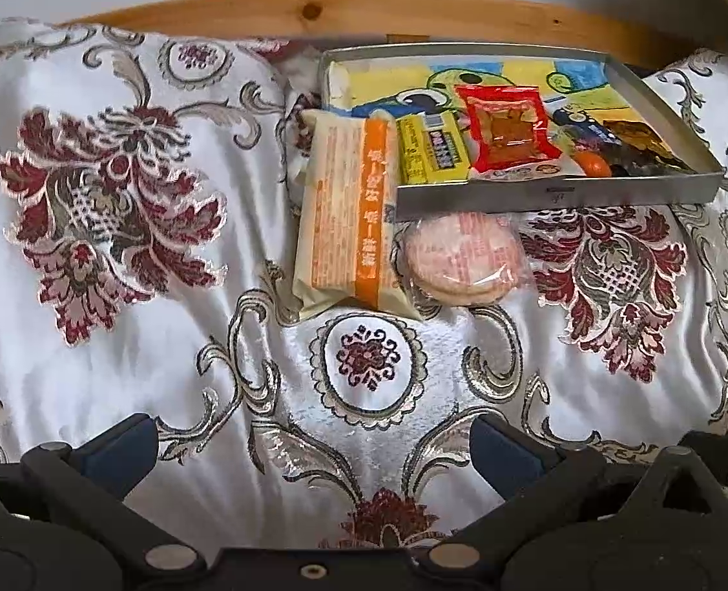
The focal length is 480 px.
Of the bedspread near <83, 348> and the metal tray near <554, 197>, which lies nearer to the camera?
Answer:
The bedspread
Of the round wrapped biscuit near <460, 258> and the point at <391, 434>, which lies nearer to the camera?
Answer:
The point at <391, 434>
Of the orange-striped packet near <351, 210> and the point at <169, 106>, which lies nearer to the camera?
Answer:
The orange-striped packet near <351, 210>
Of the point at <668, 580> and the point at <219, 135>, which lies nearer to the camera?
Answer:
The point at <668, 580>
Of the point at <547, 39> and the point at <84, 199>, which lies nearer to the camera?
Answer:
The point at <84, 199>
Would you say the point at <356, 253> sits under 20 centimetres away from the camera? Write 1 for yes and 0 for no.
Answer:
0
